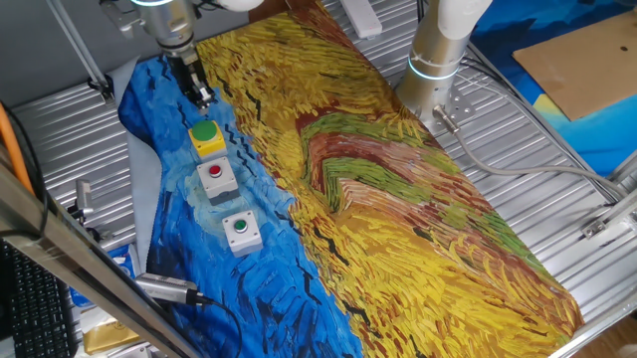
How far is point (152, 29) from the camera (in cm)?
79.2
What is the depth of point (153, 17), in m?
0.769
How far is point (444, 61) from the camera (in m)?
1.050
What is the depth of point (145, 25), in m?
0.794
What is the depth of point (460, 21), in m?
0.946
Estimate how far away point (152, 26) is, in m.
0.785
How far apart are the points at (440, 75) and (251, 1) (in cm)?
55.7
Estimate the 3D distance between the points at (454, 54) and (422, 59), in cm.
7.3
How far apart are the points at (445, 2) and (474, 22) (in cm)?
10.4
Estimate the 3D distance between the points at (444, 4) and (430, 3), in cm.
5.8
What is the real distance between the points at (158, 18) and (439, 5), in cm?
53.9
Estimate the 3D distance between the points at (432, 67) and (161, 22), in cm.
60.8
